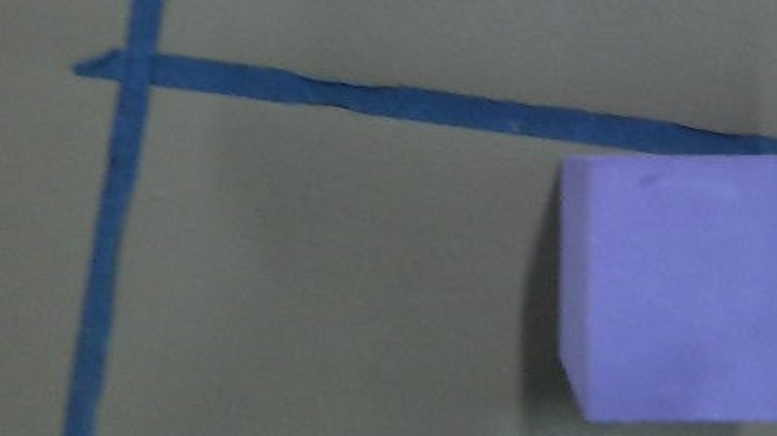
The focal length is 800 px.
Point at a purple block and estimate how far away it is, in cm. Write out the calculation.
Location: (707, 267)
Edge pixels: (708, 157), (708, 419)
Size in pixels = 419 - 157 = 262 px
True size ≈ 5.8 cm
Depth = focal length × true size / size in pixels = 800 × 5.8 / 262 = 17.7 cm
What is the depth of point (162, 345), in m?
0.227
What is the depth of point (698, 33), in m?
0.230
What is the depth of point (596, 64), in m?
0.229
